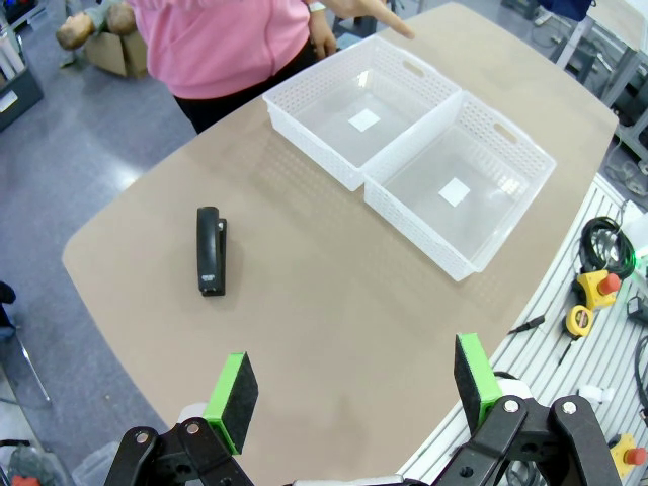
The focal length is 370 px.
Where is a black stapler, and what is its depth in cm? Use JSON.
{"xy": [210, 227], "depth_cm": 47.7}
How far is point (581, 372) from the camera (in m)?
0.600
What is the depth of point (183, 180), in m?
0.569
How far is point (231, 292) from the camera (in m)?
0.499
